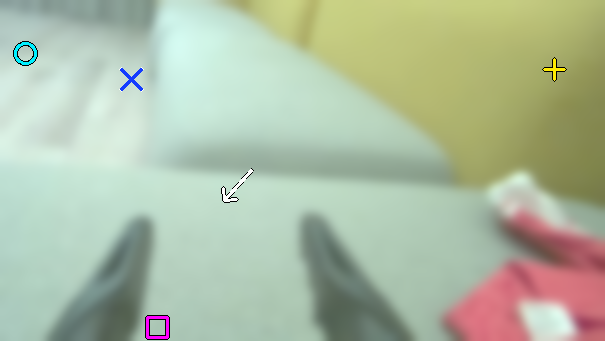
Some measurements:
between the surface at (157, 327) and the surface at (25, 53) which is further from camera surface at (25, 53)
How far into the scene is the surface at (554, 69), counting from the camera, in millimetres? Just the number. 720
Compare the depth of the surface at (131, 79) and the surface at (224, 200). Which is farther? surface at (131, 79)
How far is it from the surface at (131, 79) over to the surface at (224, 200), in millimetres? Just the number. 1773
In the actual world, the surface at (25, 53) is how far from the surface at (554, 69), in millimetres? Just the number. 2286
